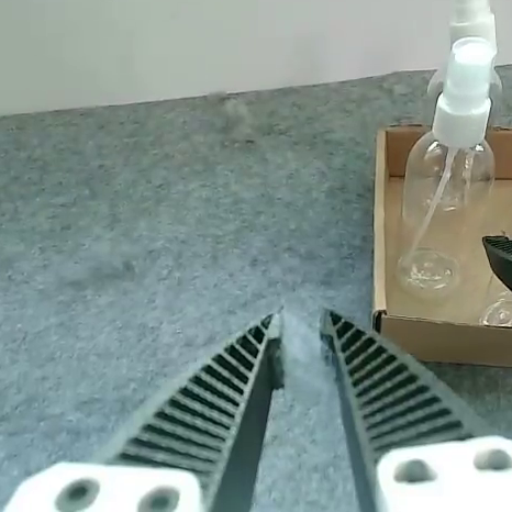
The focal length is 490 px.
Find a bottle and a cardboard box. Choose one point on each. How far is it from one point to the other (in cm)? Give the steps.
Bottle: at (448, 179), depth ~ 22.7 cm
Cardboard box: at (436, 331), depth ~ 23.1 cm
Gap across the image ~ 7.0 cm
Depth gap = 23.1 - 22.7 = 0.4 cm
Straight-line distance = sqrt(gap across the image**2 + depth gap**2) = sqrt(7.0**2 + 0.4**2) = 7.0 cm
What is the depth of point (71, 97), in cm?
42.8
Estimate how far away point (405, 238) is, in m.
0.278
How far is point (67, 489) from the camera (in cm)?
7.2
